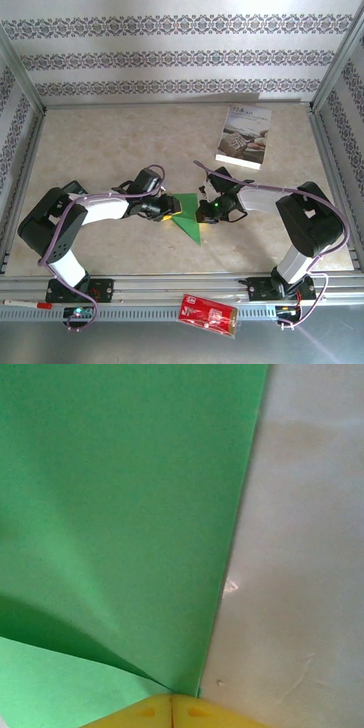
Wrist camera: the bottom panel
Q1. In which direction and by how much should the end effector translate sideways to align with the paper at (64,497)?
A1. 28 mm left to line up with the paper at (64,497).

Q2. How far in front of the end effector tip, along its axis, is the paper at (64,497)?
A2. 22 mm in the pointing direction.

